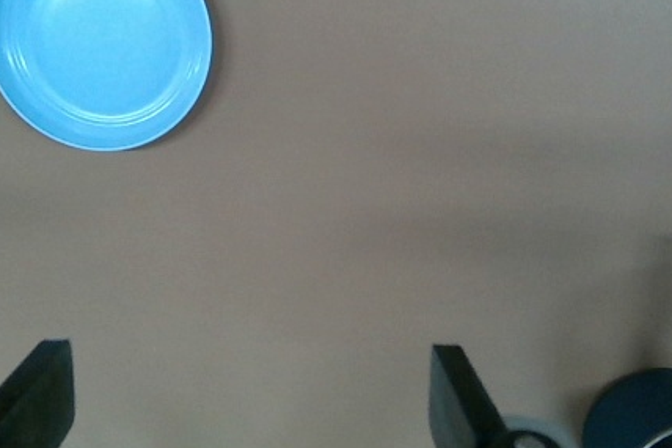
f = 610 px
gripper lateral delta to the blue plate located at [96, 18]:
16 cm to the left
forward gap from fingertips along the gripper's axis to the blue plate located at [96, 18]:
39 cm
